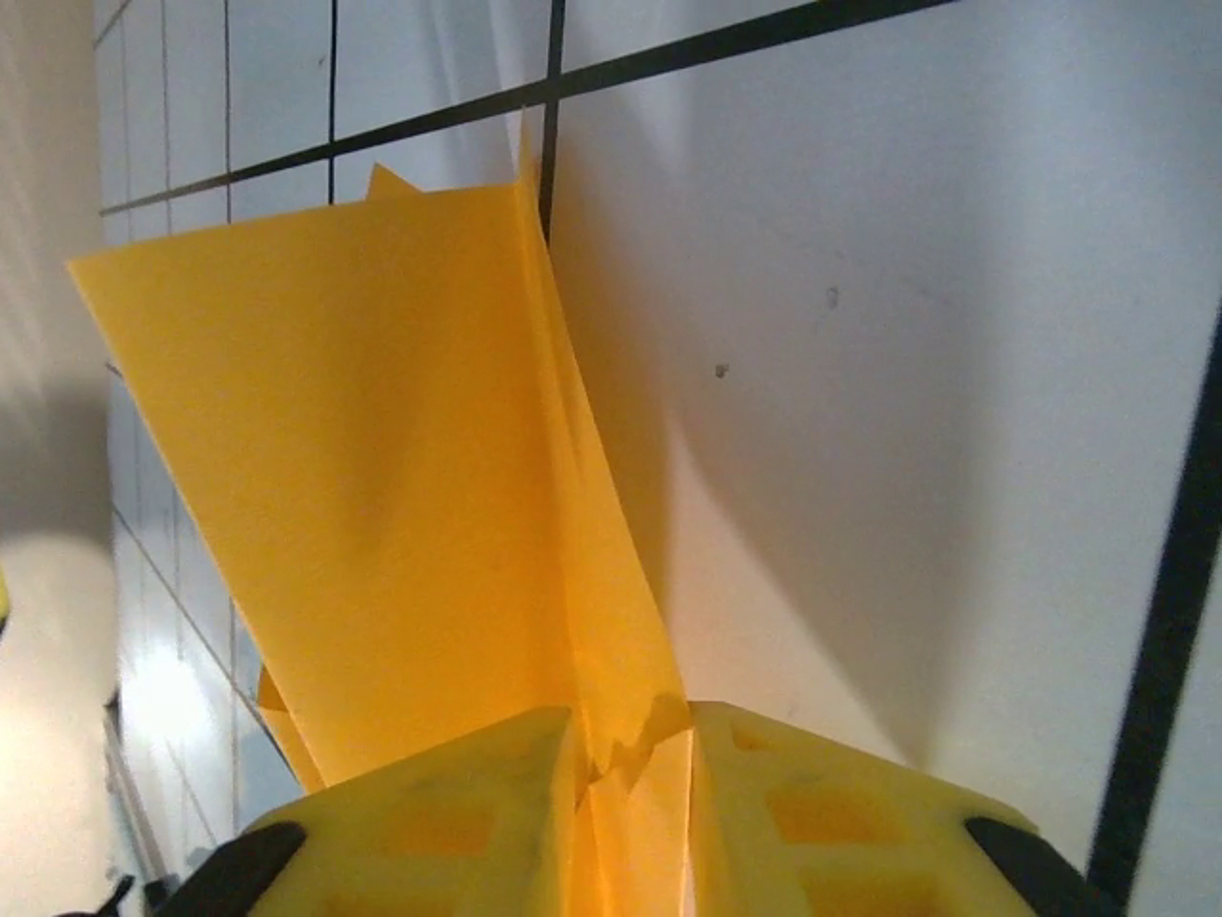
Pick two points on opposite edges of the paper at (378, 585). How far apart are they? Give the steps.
Actual span ~ 5.7 cm
Opposite edges: (248, 625), (621, 513)
Span in the image = sqrt((621 - 248)**2 + (625 - 513)**2) = 389 px
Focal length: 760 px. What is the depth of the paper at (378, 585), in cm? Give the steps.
Depth = focal length * actual span / span in the image = 760 * 5.7 / 389 = 11.1 cm
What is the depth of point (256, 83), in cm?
24.4
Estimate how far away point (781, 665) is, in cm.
9.9
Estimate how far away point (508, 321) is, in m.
0.119
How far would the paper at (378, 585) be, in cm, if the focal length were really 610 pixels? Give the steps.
Depth = focal length * actual span / span in the image = 610 * 5.7 / 389 = 8.9 cm
